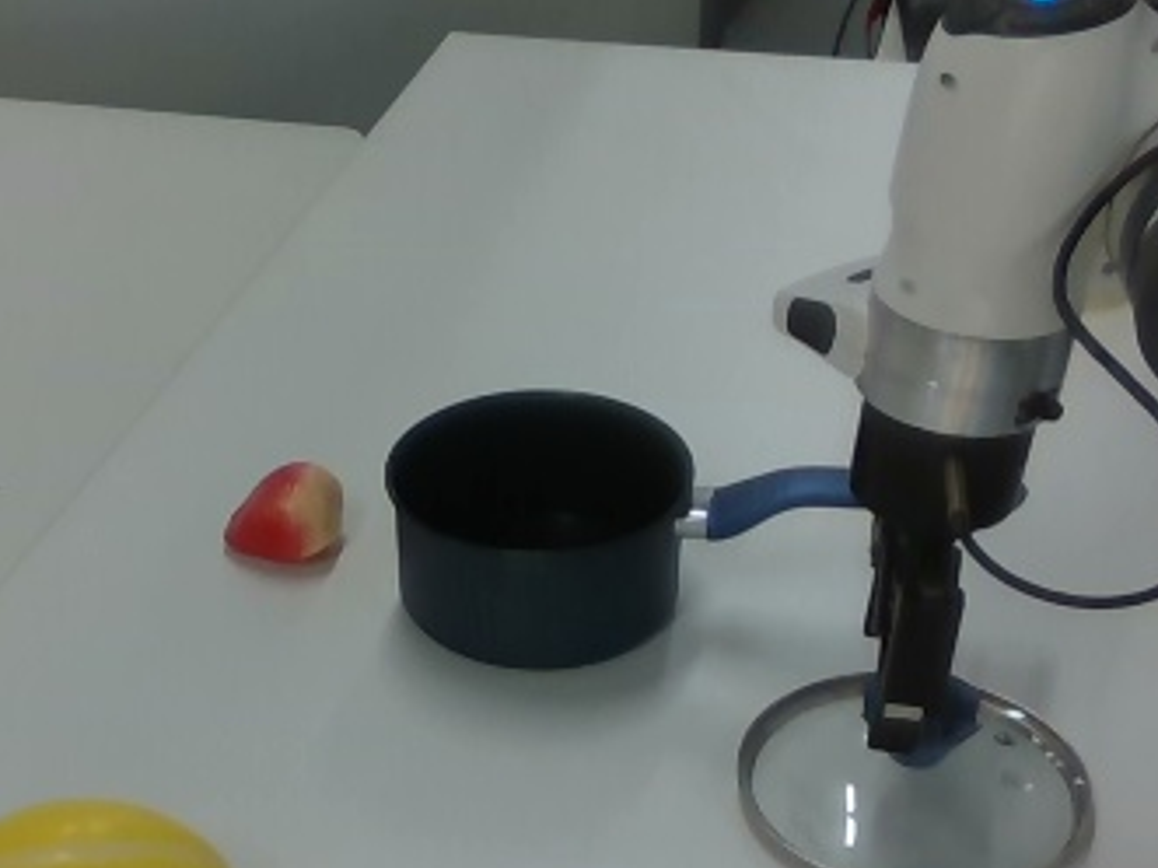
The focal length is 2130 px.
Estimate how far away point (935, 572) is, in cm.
94.8
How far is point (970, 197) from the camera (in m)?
0.844
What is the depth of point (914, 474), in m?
0.928
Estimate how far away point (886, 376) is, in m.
0.910
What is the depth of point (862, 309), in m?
0.917
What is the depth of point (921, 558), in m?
0.948
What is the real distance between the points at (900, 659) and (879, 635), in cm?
3.2
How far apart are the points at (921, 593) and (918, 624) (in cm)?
1.4
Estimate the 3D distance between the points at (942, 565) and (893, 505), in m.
0.035
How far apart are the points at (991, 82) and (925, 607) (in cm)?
22.8
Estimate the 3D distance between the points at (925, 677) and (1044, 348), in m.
0.165
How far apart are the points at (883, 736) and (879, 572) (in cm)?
7.7
